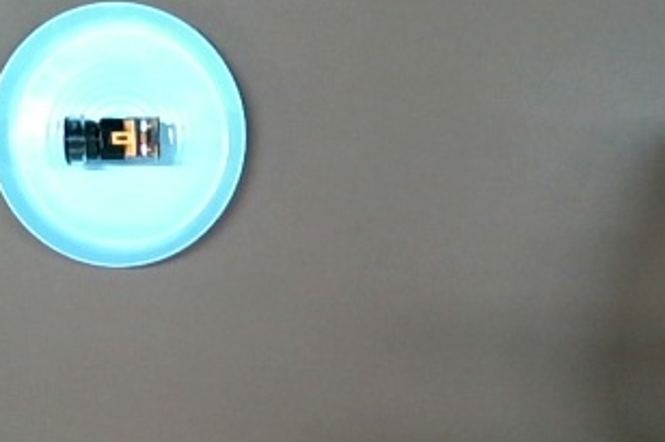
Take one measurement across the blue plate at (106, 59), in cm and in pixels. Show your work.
Real size ≈ 18.4 cm
Edge pixels: (116, 3), (116, 266)
Apparent size = 266 - 3 = 263 px
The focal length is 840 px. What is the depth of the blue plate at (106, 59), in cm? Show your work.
Distance = focal length * real size / apparent size = 840 * 18.4 / 263 = 58.8 cm
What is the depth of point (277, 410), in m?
0.639
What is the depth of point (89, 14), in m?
0.582
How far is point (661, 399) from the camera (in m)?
0.626
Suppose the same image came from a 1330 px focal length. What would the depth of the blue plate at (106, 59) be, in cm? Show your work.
Distance = focal length * real size / apparent size = 1330 * 18.4 / 263 = 93.0 cm
